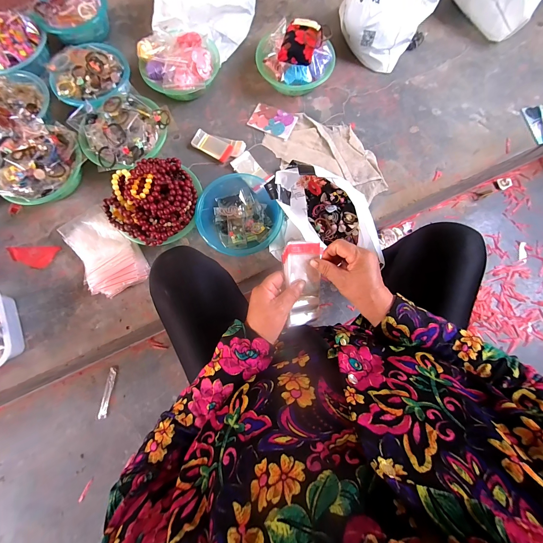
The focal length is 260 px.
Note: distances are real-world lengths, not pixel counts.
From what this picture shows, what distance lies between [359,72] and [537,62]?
65.8 centimetres

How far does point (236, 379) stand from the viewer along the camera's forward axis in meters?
0.329

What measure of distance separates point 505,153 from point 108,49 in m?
1.270

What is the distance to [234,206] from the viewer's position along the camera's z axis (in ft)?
2.371

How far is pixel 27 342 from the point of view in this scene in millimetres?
682

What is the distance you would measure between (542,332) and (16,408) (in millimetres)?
1752

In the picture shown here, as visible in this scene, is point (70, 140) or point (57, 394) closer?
point (70, 140)

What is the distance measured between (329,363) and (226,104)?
34.19 inches

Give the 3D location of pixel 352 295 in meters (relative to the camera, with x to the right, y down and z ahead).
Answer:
(0.108, 0.032, 0.344)

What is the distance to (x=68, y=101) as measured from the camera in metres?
0.740

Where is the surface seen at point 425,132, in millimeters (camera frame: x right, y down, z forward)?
(498, -450, 831)

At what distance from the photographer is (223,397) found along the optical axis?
317mm

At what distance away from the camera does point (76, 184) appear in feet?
2.397

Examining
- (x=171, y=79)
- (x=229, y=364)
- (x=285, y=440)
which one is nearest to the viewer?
(x=285, y=440)

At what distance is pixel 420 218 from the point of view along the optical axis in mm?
953

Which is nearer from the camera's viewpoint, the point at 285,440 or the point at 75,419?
the point at 285,440

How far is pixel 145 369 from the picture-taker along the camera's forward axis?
2.786 feet

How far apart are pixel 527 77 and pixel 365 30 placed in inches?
23.65

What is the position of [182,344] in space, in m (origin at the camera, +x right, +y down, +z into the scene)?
(-0.160, 0.132, 0.464)

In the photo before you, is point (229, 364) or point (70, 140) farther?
point (70, 140)

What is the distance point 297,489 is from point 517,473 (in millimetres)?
147

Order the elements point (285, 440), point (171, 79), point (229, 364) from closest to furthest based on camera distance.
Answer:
point (285, 440)
point (229, 364)
point (171, 79)

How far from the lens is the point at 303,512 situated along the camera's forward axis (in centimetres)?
17.0
